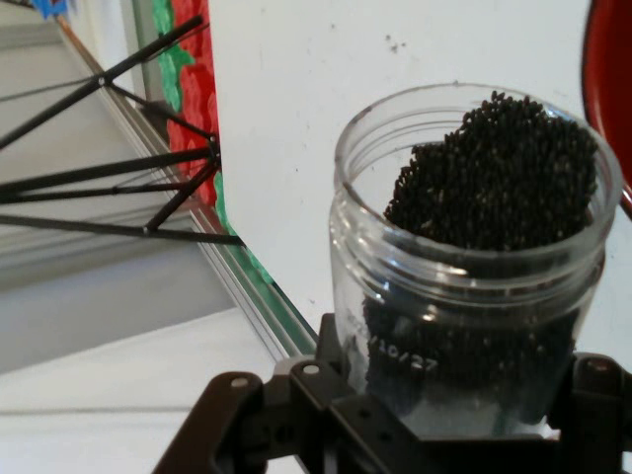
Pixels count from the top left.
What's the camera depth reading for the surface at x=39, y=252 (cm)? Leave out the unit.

112.5

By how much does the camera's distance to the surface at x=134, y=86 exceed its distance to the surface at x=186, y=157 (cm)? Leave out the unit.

31.2

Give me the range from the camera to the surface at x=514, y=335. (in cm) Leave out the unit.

12.7

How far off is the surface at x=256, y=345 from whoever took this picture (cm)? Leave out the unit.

98.7

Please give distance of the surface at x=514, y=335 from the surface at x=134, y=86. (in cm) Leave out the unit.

132.8

